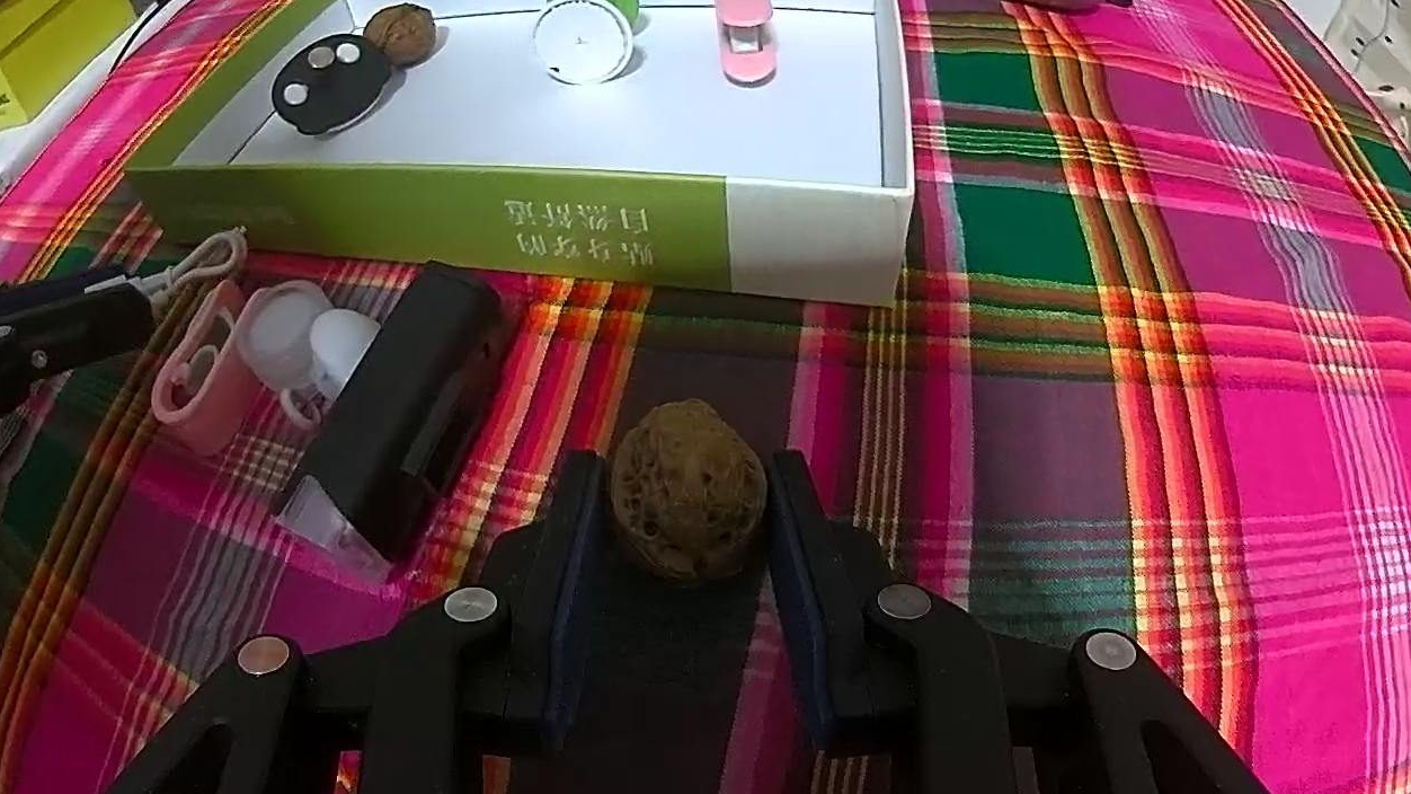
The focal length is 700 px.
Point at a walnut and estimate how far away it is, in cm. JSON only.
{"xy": [691, 488], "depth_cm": 10.2}
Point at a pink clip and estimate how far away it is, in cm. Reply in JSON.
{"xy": [741, 6], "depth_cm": 20.6}
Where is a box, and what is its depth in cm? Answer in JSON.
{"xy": [471, 138], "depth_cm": 21.5}
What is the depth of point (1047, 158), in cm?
18.5
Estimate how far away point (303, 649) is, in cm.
11.4
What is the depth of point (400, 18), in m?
0.240
